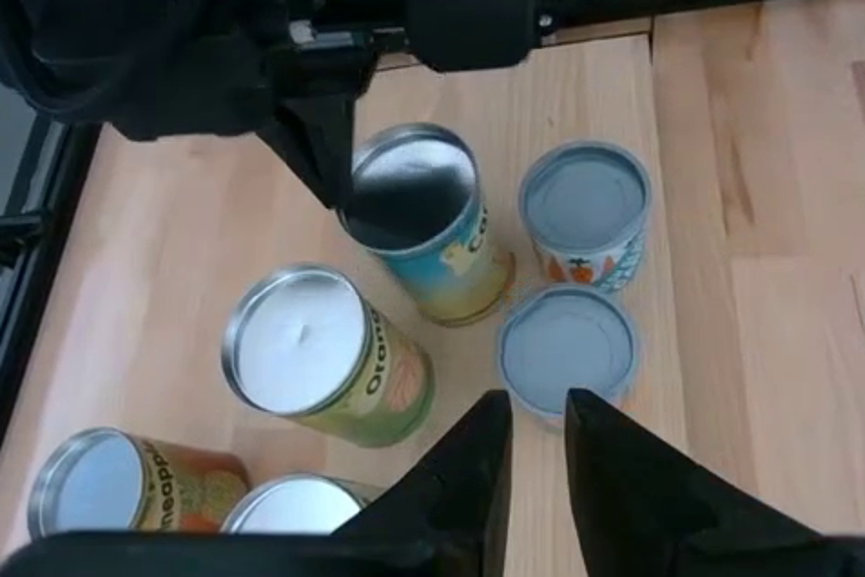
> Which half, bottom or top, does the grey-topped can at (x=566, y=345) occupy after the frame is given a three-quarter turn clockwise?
Top
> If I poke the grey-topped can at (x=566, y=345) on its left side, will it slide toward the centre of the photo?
No
